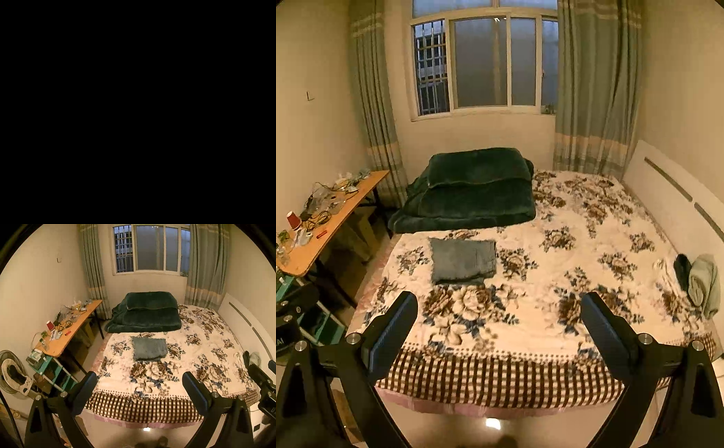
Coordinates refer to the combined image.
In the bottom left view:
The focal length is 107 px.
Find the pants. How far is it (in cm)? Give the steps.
Position in the image: (149, 348)
Edges: (133, 348), (167, 349)
Span in the image = √((167 - 133)² + (349 - 348)²) = 34 px
Physical span ≈ 32.1 cm
Depth = focal length · physical span / span in the image = 107 · 32.1 / 34 = 101.0 cm
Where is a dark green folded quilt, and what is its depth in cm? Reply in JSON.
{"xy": [146, 313], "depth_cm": 132.2}
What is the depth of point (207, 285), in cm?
155.1
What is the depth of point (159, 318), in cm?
128.4
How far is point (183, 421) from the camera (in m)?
0.557
